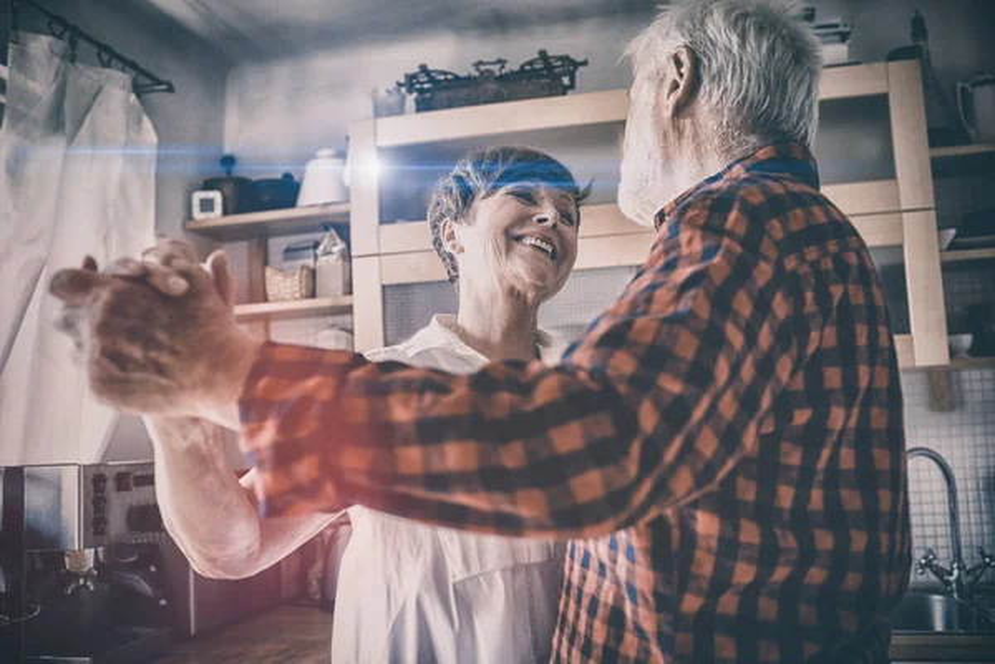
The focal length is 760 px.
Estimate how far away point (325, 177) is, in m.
2.848
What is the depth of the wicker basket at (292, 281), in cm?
282.8
